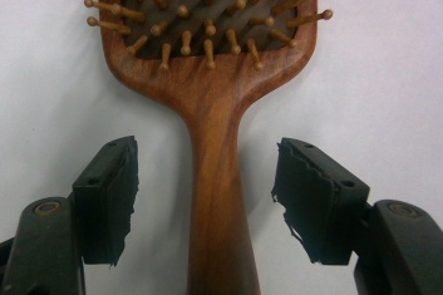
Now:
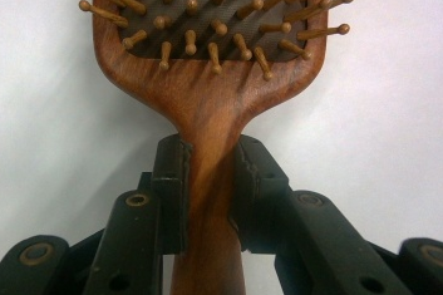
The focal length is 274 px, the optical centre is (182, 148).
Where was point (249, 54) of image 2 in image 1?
moved
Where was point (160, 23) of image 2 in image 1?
moved
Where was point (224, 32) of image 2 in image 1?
moved
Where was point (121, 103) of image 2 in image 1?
hidden
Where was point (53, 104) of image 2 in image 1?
[90, 70]
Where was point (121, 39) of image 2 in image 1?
moved
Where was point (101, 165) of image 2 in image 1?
[145, 134]
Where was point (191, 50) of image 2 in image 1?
moved
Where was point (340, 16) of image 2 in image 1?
out of view
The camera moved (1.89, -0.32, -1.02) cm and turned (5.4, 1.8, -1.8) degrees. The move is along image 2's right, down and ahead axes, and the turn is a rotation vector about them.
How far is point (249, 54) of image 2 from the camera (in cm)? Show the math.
Match in image 1: it moved, so can't triangulate
Depth by eye ≈ 7.3 cm
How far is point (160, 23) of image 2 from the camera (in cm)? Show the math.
Match in image 1: it moved, so can't triangulate
Depth by eye ≈ 7.1 cm
